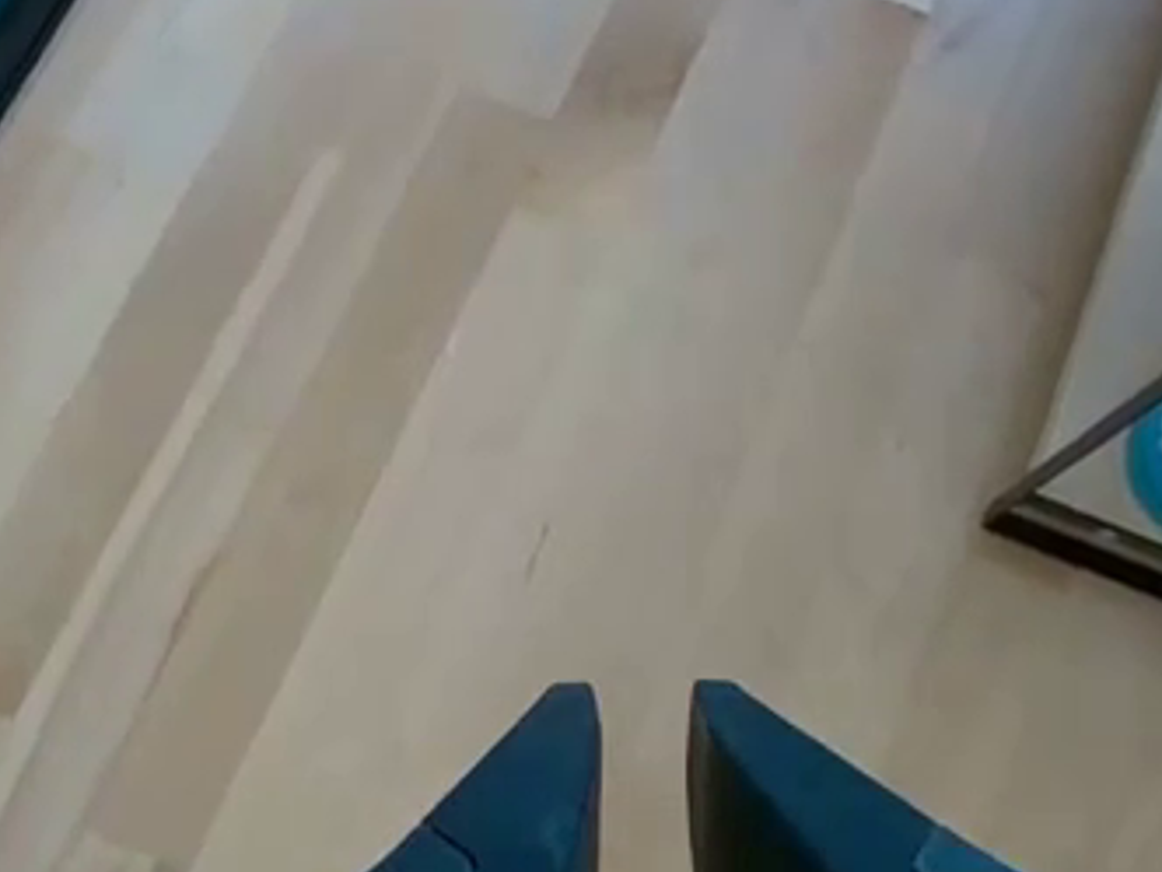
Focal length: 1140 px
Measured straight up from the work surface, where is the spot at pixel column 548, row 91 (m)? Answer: 0.000 meters
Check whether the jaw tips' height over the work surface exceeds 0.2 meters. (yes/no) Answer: yes
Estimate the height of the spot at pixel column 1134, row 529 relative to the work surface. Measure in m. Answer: 0.045 meters
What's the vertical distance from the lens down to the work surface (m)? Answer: 0.462 meters
